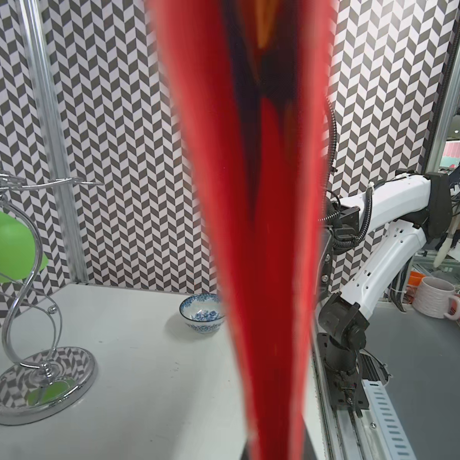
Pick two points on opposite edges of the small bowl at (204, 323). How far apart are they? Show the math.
Real span ≈ 10.4 cm
Opposite edges: (196, 294), (207, 333)
Apparent span = √((207 - 196)² + (333 - 294)²) = 41 px
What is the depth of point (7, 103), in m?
0.576
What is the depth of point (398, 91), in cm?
65.1
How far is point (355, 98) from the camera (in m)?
0.658
